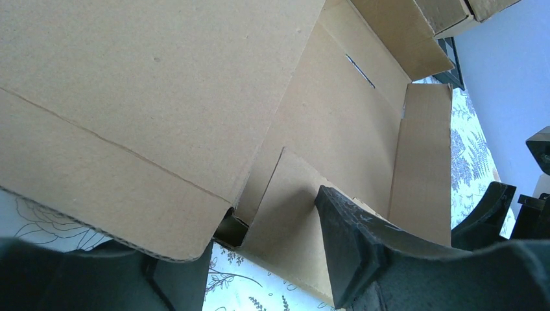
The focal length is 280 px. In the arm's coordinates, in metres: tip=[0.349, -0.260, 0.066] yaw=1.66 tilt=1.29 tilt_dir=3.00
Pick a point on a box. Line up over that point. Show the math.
Box: at (150, 90)
Spot straight below the gripper: (272, 193)
Gap right in the picture ≈ -0.074 m
Gap up in the picture ≈ 0.019 m
Picture right, in the arm's axes = (cos(yaw), sin(yaw)) = (cos(1.66), sin(1.66)) = (-0.089, 0.996)
Picture up, in the arm's axes = (-sin(yaw), cos(yaw)) = (-0.996, -0.089)
Move = gap right × picture right + gap up × picture up = -0.074 × (-0.089, 0.996) + 0.019 × (-0.996, -0.089) = (-0.012, -0.075) m
New position = tip + move = (0.349, -0.260) + (-0.012, -0.075) = (0.337, -0.335) m
Distance to move = √((-0.012)² + (-0.075)²) = 0.076 m
Already lined up (within 0.02 m)? 0.076 ≥ 0.02, so no
